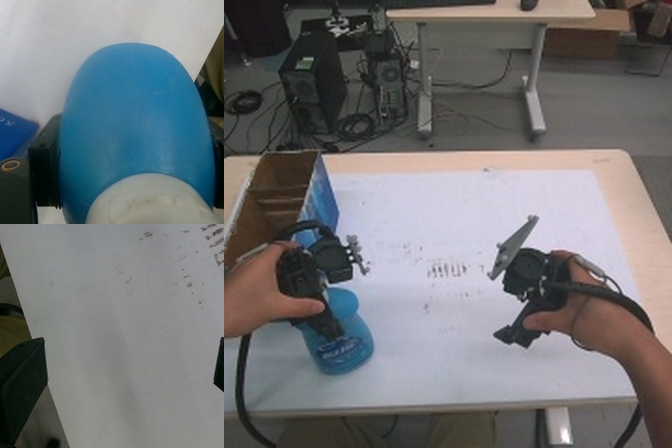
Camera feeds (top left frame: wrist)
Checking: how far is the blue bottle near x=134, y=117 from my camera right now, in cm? approximately 7.1 cm
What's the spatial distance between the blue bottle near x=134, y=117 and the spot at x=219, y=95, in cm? approximately 43.4 cm
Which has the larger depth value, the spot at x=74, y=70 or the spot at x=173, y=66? the spot at x=74, y=70
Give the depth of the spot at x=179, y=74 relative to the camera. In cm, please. approximately 8.5 cm
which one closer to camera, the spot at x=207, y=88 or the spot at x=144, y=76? the spot at x=144, y=76
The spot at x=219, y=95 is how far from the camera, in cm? approximately 44.0 cm
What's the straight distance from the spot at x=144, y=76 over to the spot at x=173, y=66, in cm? approximately 1.6 cm
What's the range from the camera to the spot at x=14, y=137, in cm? approximately 17.9 cm
